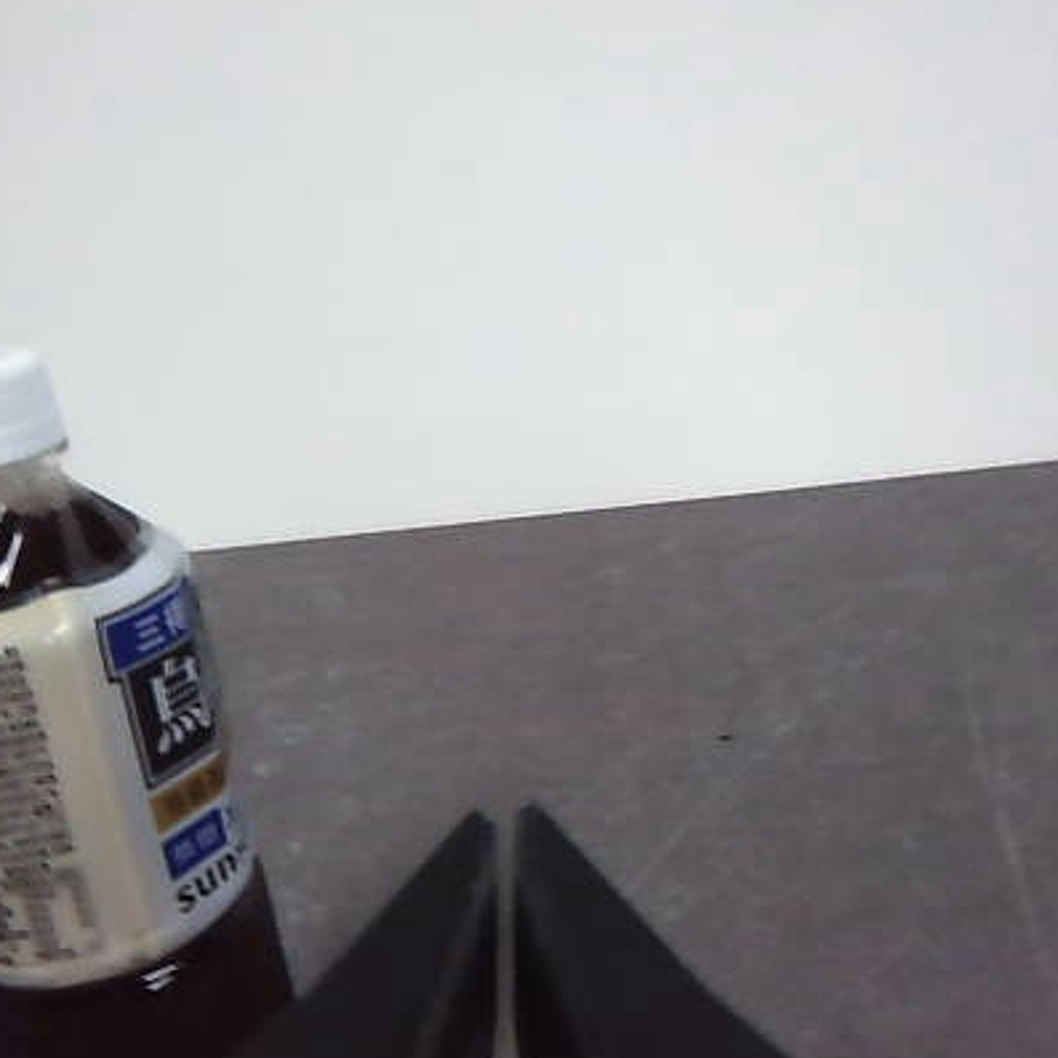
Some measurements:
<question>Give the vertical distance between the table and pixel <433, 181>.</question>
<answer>It's 19.8 cm up.</answer>
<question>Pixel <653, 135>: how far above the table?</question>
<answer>It's 20.8 cm up.</answer>
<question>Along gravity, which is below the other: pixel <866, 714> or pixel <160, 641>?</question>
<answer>Pixel <866, 714> is lower.</answer>
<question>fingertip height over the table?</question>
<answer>The tips are 16.4 cm up.</answer>
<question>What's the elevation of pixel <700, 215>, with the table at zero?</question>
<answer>It's 16.4 cm up.</answer>
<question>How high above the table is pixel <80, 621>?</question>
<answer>Its height is 16.2 cm.</answer>
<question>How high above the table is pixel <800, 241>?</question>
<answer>It's 14.4 cm up.</answer>
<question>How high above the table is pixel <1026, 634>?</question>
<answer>Its height is 0.0 cm.</answer>
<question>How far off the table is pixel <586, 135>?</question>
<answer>Its height is 21.2 cm.</answer>
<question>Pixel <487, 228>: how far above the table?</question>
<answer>It's 17.1 cm up.</answer>
